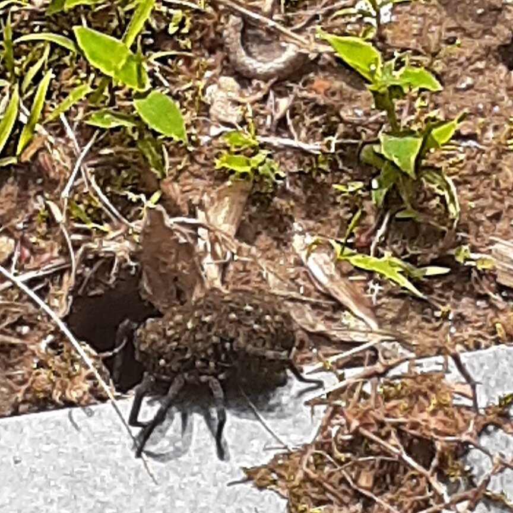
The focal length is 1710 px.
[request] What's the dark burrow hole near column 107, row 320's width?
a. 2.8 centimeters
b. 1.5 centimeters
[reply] b.
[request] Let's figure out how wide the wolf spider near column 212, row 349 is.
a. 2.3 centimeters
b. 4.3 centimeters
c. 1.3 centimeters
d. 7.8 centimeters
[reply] a.
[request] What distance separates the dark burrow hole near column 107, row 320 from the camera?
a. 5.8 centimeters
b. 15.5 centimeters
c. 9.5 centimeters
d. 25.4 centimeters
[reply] d.
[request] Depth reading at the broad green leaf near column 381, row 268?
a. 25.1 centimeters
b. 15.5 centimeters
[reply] a.
